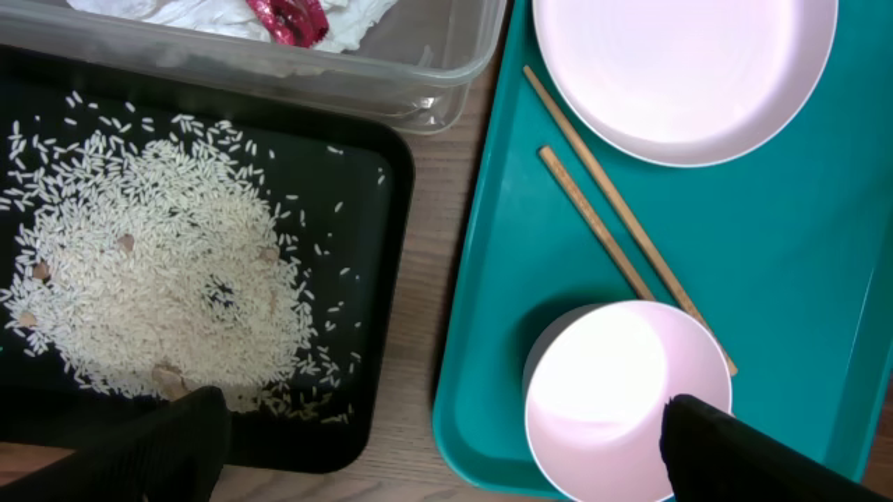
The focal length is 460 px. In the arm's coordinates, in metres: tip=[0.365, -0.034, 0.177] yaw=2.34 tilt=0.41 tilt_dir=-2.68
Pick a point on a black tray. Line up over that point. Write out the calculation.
Black tray: pixel (53, 416)
Spot straight below the gripper: (406, 286)
Gap right in the image ≈ -0.196 m
Gap up in the image ≈ -0.069 m
Image right, in the arm's axes = (cos(yaw), sin(yaw)) = (cos(2.34), sin(2.34)) = (-0.696, 0.718)
Image up, in the arm's axes = (-sin(yaw), cos(yaw)) = (-0.718, -0.696)
Move = gap right × image right + gap up × image up = -0.196 × (-0.696, 0.718) + (-0.069) × (-0.718, -0.696) = (0.186, -0.093) m
New position = tip + move = (0.365, -0.034) + (0.186, -0.093) = (0.551, -0.127) m
Length of the move = √(0.186² + (-0.093)²) = 0.208 m
Already lined up (within 0.02 m)? 0.208 ≥ 0.02, so no
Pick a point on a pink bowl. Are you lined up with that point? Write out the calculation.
Pink bowl: pixel (624, 354)
Spot straight below the gripper: (406, 286)
Gap right in the image ≈ 0.138 m
Gap up in the image ≈ -0.044 m
Image right, in the arm's axes = (cos(yaw), sin(yaw)) = (cos(2.34), sin(2.34)) = (-0.696, 0.718)
Image up, in the arm's axes = (-sin(yaw), cos(yaw)) = (-0.718, -0.696)
Move = gap right × image right + gap up × image up = 0.138 × (-0.696, 0.718) + (-0.044) × (-0.718, -0.696) = (-0.064, 0.130) m
New position = tip + move = (0.365, -0.034) + (-0.064, 0.130) = (0.301, 0.096) m
Length of the move = √((-0.064)² + 0.130²) = 0.145 m
Lined up (within 0.02 m)? 0.145 ≥ 0.02, so no
